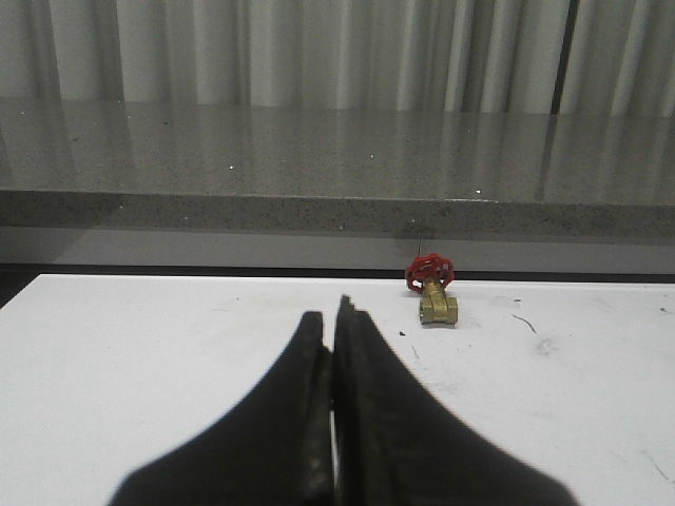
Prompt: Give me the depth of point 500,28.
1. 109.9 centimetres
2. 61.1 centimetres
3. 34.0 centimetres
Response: 1.

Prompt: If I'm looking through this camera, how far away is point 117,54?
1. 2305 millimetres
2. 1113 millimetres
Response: 2.

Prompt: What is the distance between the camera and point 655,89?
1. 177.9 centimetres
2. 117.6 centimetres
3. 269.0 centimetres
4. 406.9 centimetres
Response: 2.

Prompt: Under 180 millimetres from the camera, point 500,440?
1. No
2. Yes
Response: 1.

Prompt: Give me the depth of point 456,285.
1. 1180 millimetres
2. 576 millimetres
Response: 2.

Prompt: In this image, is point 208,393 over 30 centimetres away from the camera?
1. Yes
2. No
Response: 1.

